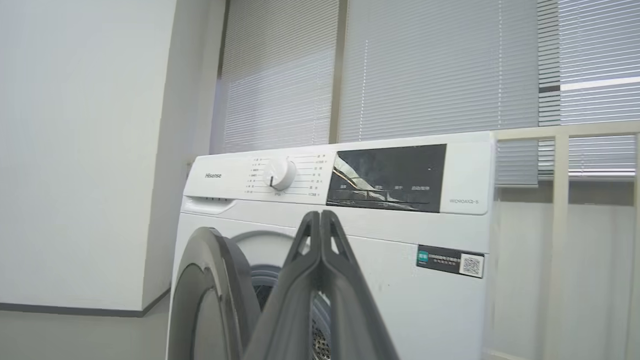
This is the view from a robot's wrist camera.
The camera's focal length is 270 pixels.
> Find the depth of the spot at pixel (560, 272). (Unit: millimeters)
Roughly 811 millimeters.
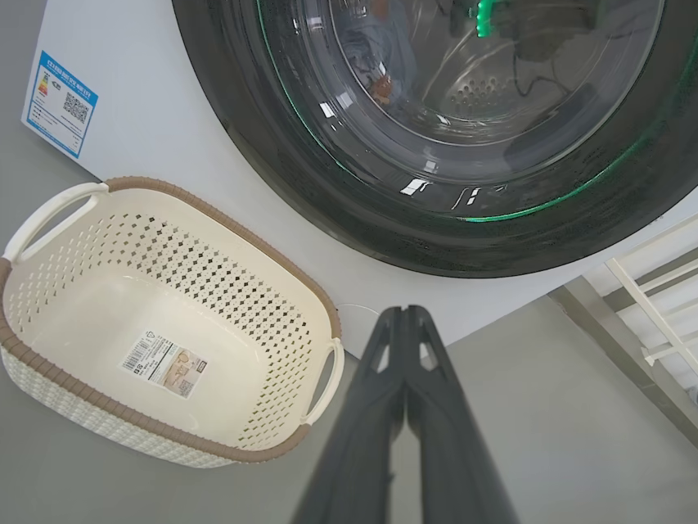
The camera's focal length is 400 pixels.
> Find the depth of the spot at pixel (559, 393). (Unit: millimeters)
Roughly 1018 millimeters.
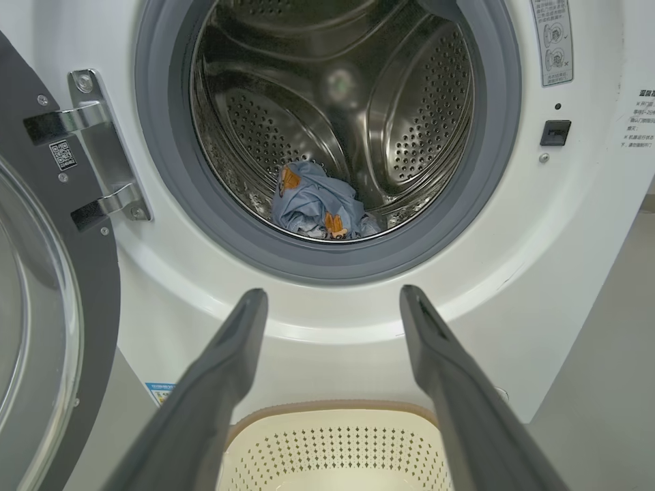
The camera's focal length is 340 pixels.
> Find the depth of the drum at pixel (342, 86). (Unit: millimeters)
Roughly 547 millimeters.
